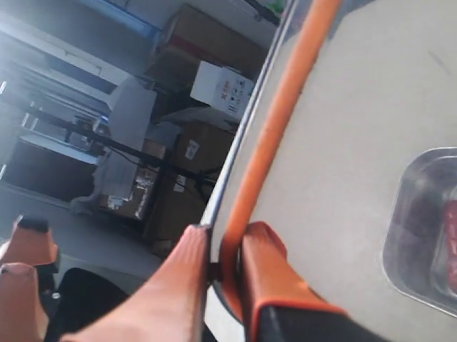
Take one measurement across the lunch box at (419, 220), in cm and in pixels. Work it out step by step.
Physical size ≈ 14.0 cm
Edges: (419, 155), (419, 301)
Apparent size = 301 − 155 = 146 px
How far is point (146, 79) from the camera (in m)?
2.371
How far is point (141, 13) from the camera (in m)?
2.259
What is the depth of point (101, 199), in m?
1.982
